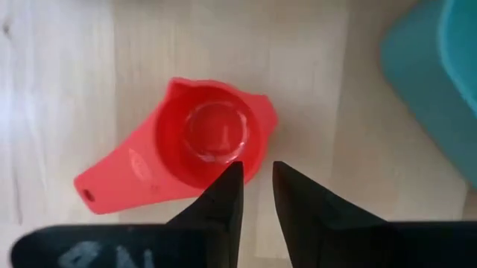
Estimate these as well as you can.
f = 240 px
Q1. Work out the vector from the gripper's fingertips to the red cup, giving x, y, z in centimeters along the camera axes x right, y forward, z up.
A1. [-2.9, 2.8, 2.0]

